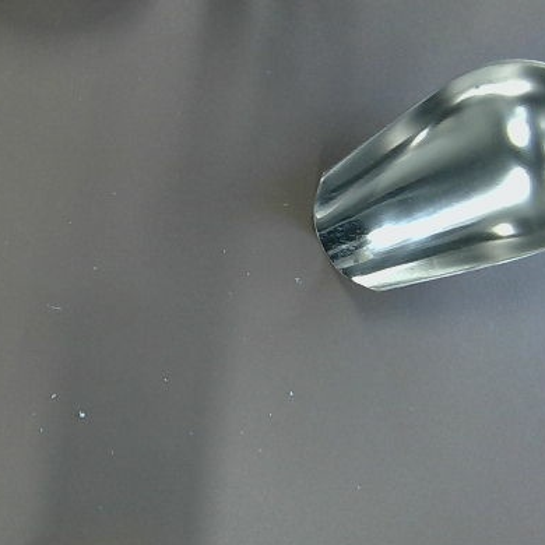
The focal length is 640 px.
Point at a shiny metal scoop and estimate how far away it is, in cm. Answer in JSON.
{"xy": [495, 169], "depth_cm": 33.3}
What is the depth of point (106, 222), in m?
0.377
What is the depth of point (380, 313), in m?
0.362
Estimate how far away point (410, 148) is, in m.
0.341
